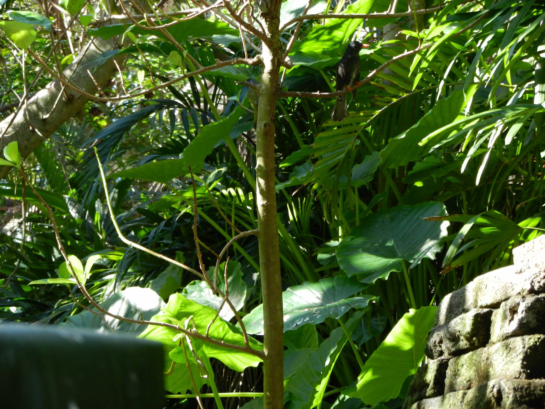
Going straight from the large elephant ear leaf at column 313, row 303 to the limestone block at column 460, row 334 covers 62 centimeters.
Relative to the camera, the green leaf at column 188, row 153 sits at a depth of 273 centimeters.
Side to side, the width of the green leaf at column 188, row 153 is about 33 centimeters.
Measured from the camera, the farther of the tree branch at column 151, row 89 and the large elephant ear leaf at column 313, row 303 is the large elephant ear leaf.
